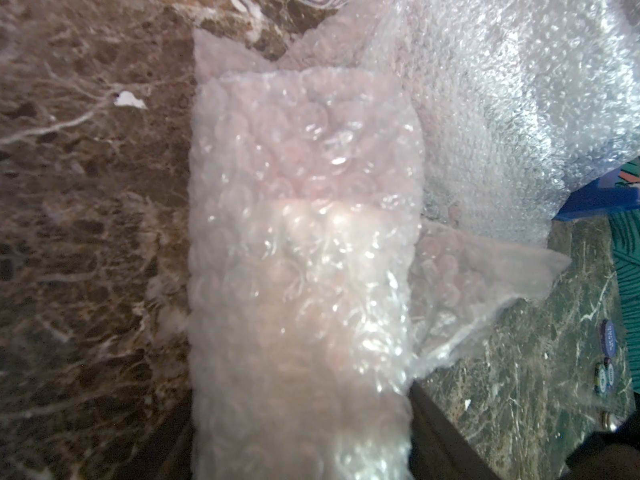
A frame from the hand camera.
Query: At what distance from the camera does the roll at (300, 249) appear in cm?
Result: Approximately 6.4 centimeters.
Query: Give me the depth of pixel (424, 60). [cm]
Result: Roughly 19.0 centimeters from the viewpoint.
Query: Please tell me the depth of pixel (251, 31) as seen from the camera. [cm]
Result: 11.9 centimeters or so.
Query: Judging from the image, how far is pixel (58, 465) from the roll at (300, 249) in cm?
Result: The distance is about 9.8 centimeters.
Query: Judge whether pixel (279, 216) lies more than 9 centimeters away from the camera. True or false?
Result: false
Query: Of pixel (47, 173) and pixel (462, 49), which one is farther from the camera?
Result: That would be pixel (462, 49).
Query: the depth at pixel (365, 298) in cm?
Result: I'd estimate 6.7 centimeters.
